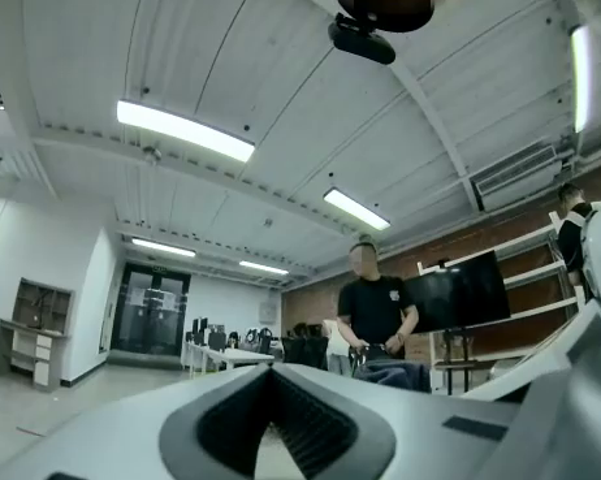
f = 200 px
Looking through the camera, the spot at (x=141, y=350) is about 133.6 in away.
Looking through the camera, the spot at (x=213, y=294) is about 196.6 in away.
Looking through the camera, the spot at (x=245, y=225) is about 138.8 in away.
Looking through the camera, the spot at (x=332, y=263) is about 209.6 in away.
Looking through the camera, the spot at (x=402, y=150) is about 86.5 in away.
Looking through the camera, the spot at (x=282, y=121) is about 72.8 in away.
